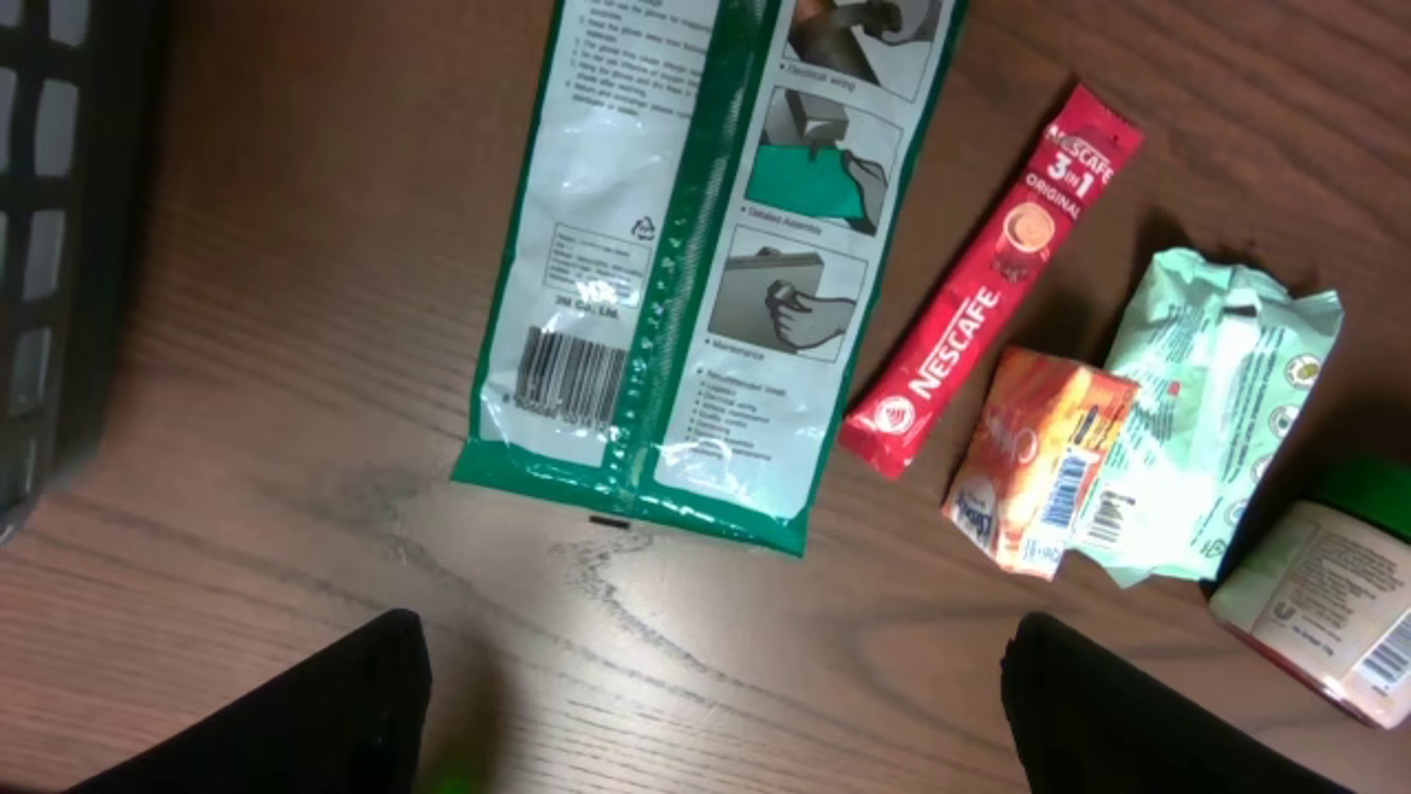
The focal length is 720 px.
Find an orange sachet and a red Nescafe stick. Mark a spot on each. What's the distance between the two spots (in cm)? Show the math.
Orange sachet: at (1054, 411), depth ≈ 23.6 cm
Red Nescafe stick: at (1090, 142), depth ≈ 25.7 cm
Offset in the image plane ≈ 9.9 cm
Depth offset = 25.7 - 23.6 = 2.1 cm
Total distance = √(offset in the image plane² + depth offset²) = √(9.9² + 2.1²) = 10.1 cm
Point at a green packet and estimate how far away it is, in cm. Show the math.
Position in the image: (733, 111)
Edges: (516, 198), (878, 277)
Apparent size = √((878 - 516)² + (277 - 198)²) = 371 px
Actual size ≈ 13.1 cm
Depth = focal length · actual size / apparent size = 720 · 13.1 / 371 = 25.4 cm
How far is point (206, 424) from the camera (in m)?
0.27
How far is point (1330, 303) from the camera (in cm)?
26.7
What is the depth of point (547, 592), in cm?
29.3
